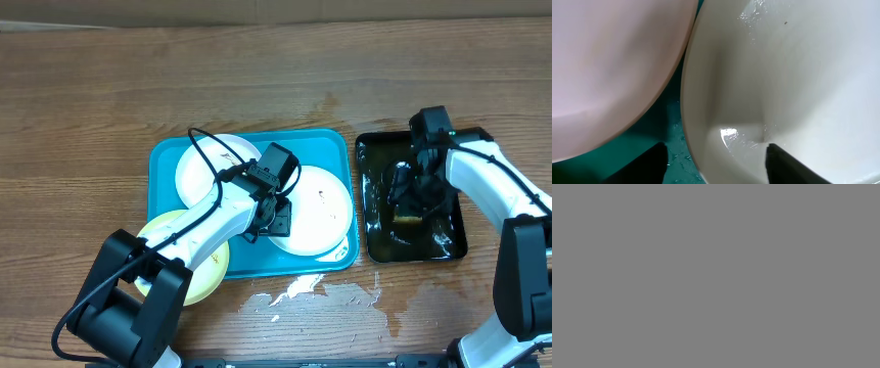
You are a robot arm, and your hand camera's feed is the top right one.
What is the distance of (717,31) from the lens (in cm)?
7.9

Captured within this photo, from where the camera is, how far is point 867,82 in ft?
0.322

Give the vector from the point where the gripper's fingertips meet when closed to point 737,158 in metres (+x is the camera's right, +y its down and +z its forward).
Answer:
(0.014, 0.009, 0.012)

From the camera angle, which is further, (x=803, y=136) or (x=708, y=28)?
(x=803, y=136)

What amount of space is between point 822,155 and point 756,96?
0.067 m

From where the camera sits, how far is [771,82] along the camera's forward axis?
0.094 metres

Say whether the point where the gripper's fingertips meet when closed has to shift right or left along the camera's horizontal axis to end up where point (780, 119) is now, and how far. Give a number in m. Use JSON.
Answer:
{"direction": "right", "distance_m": 0.040}

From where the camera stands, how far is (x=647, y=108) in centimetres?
7.8

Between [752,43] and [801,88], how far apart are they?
0.040 m

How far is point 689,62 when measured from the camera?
77mm

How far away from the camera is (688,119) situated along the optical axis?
0.084m

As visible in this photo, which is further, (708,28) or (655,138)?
(655,138)

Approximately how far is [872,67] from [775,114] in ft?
0.201

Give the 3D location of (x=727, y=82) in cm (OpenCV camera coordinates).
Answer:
(0.5, -0.6, 9.0)

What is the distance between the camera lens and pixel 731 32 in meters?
0.082

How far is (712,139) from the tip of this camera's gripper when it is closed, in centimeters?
0.7

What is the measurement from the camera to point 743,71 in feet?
0.298

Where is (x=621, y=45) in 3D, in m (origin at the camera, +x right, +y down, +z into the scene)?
(-0.048, -0.024, 0.083)

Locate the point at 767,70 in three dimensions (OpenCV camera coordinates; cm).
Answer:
(2.8, -1.2, 9.2)

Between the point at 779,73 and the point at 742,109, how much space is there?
0.029 meters

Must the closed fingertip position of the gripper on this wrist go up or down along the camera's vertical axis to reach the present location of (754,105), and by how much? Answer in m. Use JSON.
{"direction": "up", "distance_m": 0.026}

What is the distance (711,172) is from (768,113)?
49 millimetres

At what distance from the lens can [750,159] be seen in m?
0.109
